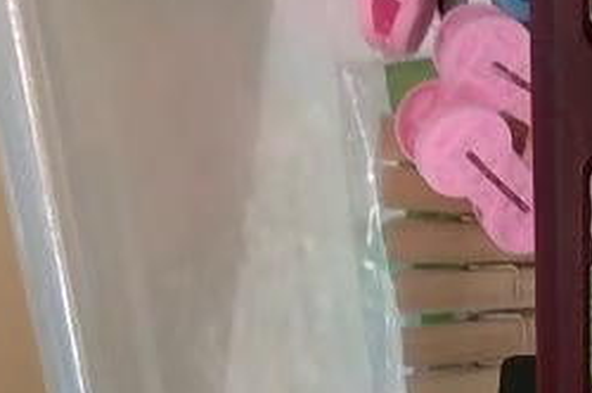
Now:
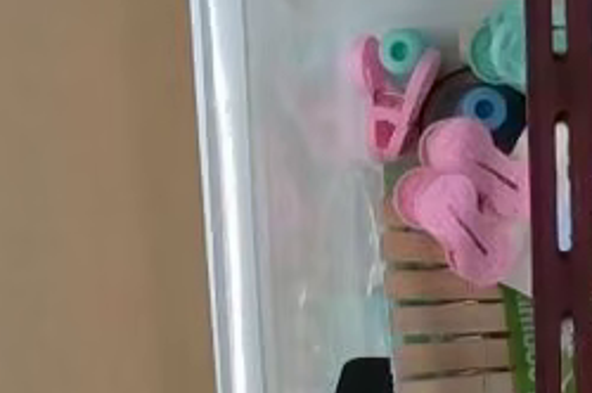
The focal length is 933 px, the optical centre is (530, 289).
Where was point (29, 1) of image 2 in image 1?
out of view
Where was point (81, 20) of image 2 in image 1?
out of view
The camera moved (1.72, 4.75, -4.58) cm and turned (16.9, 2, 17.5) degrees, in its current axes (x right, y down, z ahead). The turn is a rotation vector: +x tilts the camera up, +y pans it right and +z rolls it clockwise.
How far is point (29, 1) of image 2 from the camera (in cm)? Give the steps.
In image 1: out of view, so can't triangulate
Depth by eye ≈ 43.0 cm
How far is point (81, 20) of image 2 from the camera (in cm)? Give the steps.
In image 1: out of view, so can't triangulate
Depth by eye ≈ 43.2 cm
